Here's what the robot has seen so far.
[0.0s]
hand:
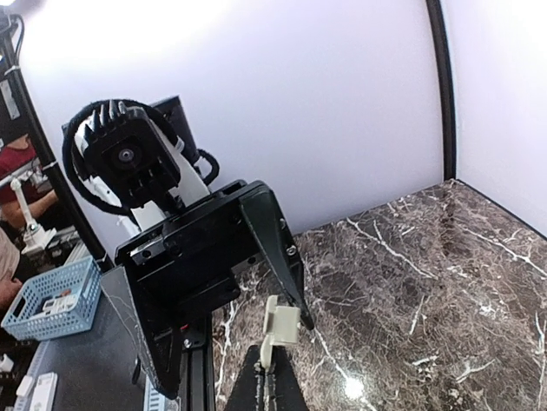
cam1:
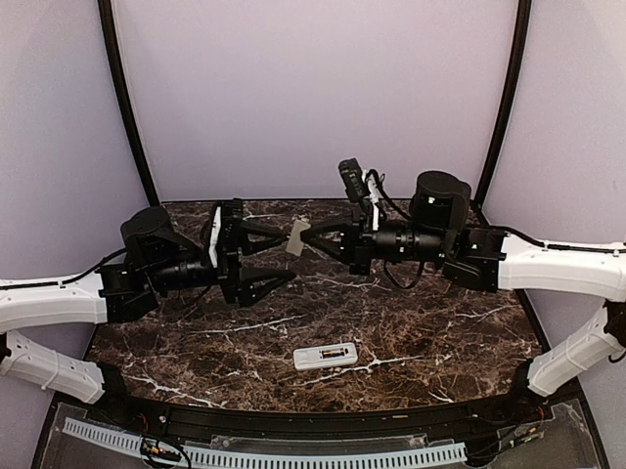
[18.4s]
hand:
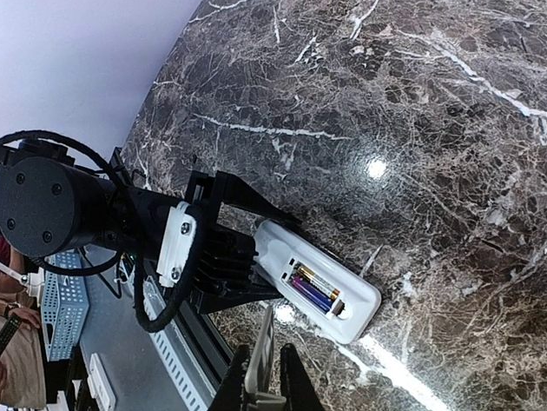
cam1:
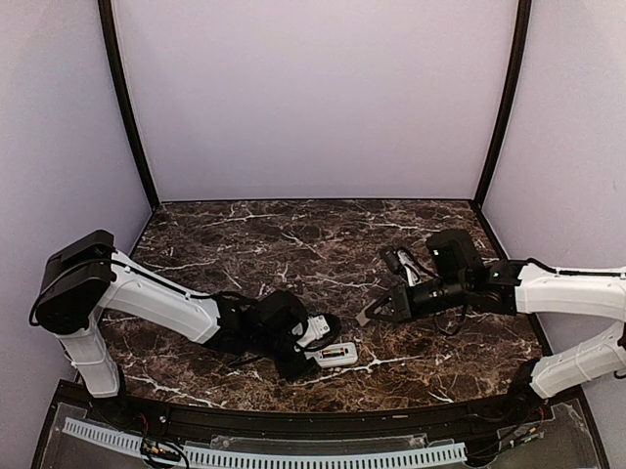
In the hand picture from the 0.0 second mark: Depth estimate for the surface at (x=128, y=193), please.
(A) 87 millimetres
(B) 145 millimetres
(B)
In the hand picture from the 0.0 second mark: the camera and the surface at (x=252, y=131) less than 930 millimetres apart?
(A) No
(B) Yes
(B)
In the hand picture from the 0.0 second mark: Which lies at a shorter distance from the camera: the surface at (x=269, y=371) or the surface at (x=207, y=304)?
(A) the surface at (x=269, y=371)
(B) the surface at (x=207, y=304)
(A)
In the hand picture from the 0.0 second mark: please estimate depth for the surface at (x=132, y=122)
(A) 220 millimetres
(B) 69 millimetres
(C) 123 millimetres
(C)
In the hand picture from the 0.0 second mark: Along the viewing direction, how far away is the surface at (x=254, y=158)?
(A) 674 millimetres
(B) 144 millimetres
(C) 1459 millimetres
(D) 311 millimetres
(A)
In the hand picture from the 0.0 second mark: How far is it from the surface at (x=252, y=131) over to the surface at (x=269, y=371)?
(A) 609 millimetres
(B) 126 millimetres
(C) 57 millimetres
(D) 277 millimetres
(A)
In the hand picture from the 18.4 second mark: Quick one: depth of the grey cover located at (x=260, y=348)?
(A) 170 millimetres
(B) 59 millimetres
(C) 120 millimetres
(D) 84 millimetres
(D)
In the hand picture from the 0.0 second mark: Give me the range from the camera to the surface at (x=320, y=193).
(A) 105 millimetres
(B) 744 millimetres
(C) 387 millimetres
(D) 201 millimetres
(B)
